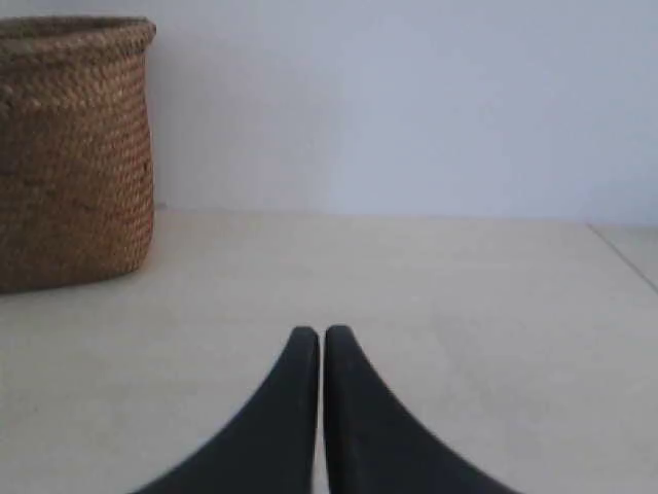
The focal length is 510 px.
Could you check if the basket near (x=72, y=154) is closer to the camera than 20 centimetres? (yes/no)
Answer:
No.
Estimate the camera's range to the point at (x=151, y=371). (in centimeters)
Answer:
41.3
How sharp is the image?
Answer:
It is rather soft and slightly blurry, with little fine detail.
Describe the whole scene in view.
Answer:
A brown woven basket stands at the left on a pale, mostly empty surface, partly cut off by the edge of the photo. Behind it is a plain, light bluish-grey wall. Two dark gripper fingers reach in from the bottom centre.
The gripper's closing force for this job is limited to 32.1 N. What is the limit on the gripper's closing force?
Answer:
The closing force is limited to 32.1 N.
